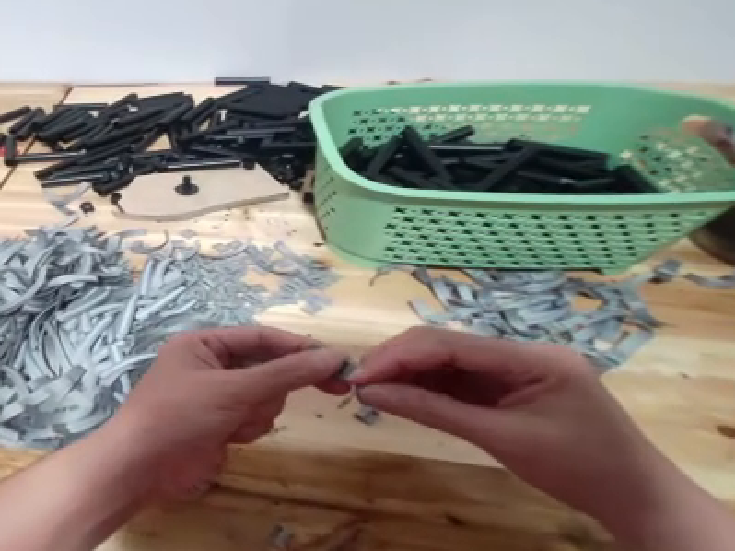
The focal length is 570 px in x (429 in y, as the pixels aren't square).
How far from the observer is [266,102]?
0.70 metres

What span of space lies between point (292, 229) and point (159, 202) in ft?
0.41

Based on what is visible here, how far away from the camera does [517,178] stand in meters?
0.54

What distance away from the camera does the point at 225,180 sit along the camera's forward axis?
55.4cm

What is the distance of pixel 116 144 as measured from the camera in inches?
23.07

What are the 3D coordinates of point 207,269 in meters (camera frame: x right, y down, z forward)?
(-0.120, -0.005, 0.465)

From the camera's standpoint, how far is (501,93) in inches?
23.09

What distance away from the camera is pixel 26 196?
49.6cm

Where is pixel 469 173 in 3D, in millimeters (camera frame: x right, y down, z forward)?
(76, -112, 550)

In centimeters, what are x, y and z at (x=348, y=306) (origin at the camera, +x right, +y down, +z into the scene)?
(-1.5, 3.1, 47.8)

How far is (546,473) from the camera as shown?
291 millimetres

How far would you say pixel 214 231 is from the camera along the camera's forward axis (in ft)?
1.68

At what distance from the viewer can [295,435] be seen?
38.2cm

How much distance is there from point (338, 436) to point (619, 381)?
0.636ft
